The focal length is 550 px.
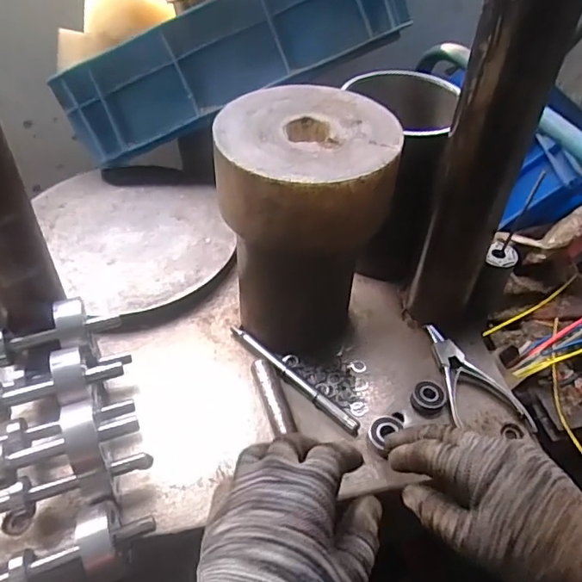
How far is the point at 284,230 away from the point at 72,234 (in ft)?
1.070

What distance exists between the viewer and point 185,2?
0.677 m

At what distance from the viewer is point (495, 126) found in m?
0.418

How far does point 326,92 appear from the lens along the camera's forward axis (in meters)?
0.470

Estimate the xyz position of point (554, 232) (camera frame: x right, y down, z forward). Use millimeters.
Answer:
(350, -77, 722)

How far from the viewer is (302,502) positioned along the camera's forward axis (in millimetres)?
309

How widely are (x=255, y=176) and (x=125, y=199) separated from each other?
0.344 metres

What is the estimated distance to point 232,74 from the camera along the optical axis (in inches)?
25.71

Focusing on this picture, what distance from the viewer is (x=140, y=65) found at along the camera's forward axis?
0.644m

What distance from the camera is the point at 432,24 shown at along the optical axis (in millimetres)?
771

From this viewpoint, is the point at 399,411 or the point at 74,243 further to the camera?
the point at 74,243

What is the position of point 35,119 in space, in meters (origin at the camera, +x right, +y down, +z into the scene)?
(-0.441, -0.297, 0.942)

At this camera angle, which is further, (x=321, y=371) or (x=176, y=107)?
(x=176, y=107)

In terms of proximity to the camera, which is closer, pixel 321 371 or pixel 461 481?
pixel 461 481

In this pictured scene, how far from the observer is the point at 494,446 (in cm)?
38.1

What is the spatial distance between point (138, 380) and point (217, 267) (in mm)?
150

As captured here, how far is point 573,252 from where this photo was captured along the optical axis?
0.705 metres

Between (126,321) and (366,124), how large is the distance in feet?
1.018

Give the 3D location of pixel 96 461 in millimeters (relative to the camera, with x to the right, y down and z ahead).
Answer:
(-132, 116, 369)

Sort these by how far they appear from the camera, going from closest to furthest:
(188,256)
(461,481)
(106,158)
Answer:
(461,481)
(188,256)
(106,158)

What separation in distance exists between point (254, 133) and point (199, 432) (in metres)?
0.264

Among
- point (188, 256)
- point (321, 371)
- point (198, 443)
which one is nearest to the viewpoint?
point (198, 443)

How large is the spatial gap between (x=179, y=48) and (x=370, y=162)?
358 millimetres
